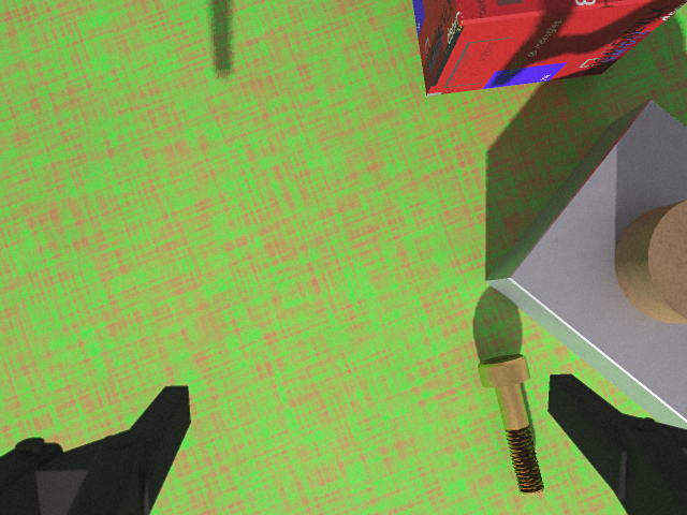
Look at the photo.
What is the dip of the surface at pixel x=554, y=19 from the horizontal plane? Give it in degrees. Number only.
90

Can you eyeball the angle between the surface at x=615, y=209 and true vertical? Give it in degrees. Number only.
90

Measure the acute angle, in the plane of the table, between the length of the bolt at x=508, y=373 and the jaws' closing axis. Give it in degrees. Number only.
79

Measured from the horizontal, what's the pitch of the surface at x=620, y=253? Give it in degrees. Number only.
89

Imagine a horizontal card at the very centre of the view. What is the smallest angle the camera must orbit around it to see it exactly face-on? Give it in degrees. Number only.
4

